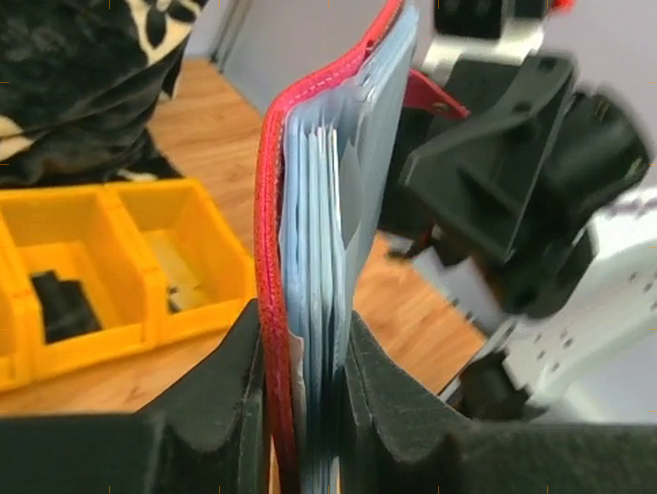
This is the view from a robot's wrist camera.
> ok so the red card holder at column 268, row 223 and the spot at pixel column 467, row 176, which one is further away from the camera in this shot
the spot at pixel column 467, row 176
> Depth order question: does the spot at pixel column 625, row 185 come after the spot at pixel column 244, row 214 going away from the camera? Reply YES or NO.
NO
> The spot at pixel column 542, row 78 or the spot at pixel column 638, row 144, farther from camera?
the spot at pixel column 638, row 144
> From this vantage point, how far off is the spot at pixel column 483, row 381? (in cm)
63.1 cm
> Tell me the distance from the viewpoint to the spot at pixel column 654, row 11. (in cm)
72.7 cm
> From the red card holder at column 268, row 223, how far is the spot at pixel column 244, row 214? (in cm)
72.6 cm
